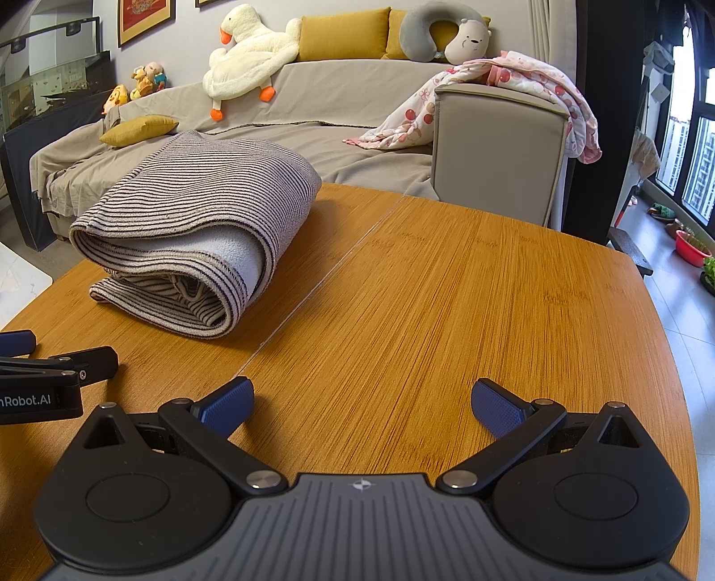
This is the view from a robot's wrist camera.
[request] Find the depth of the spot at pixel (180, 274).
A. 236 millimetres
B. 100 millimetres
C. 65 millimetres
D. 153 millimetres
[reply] D.
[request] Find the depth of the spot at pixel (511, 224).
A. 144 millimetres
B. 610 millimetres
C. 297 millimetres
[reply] C.
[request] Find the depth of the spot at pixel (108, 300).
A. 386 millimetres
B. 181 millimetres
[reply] B.
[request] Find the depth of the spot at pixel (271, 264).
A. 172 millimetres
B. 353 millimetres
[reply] A.
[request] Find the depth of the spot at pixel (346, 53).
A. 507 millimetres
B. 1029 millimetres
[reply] B.
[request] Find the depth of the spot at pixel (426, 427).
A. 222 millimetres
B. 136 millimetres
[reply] B.
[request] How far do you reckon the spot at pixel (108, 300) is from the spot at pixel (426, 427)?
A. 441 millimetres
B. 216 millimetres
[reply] B.
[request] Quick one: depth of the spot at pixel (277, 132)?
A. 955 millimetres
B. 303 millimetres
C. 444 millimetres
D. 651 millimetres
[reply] A.
